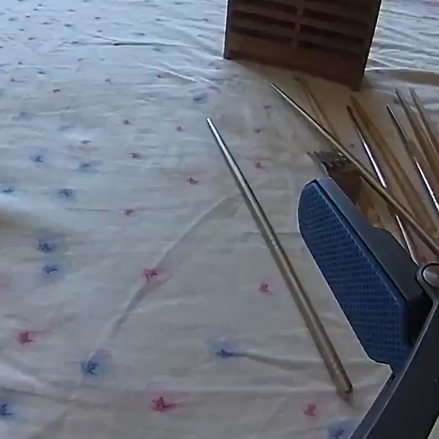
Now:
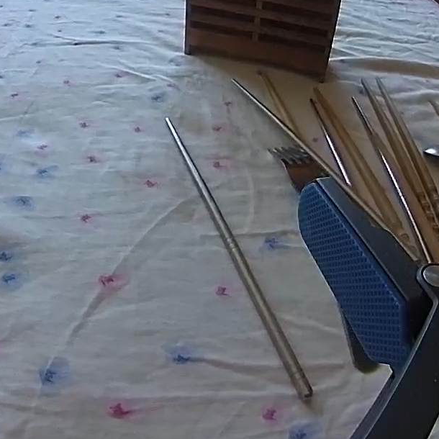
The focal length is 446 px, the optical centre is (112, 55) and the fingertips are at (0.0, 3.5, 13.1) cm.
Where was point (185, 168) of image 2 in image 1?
[227, 167]
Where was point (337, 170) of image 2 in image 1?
[374, 174]
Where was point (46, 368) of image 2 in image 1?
[88, 360]
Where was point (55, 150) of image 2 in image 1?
[98, 145]
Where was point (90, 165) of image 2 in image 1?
[133, 161]
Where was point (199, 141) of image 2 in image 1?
[241, 142]
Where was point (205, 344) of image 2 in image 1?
[248, 339]
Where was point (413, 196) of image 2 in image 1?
out of view
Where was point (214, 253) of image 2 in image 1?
[257, 250]
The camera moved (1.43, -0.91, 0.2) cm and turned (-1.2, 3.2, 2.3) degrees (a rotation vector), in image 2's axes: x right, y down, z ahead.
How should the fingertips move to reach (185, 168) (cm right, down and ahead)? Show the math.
Match in image 1: (227, 167)
Lens distortion: too large to triangulate
Depth ≈ 27.9 cm
Right of the camera ≈ 4.8 cm
Down from the camera ≈ 7.3 cm
From the fingertips = (right, down, depth) - fingertips = (4.8, 7.3, 27.9) - (0.0, 3.5, 13.1) = (4.8, 3.8, 14.8) cm
Between the fingers? no
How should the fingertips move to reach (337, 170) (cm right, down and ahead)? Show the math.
Match in image 1: (374, 174)
Lens distortion: too large to triangulate
Depth ≈ 26.9 cm
Right of the camera ≈ 15.4 cm
Down from the camera ≈ 7.8 cm
From the fingertips = (right, down, depth) - fingertips = (15.4, 7.8, 26.9) - (0.0, 3.5, 13.1) = (15.4, 4.3, 13.8) cm
Between the fingers? no
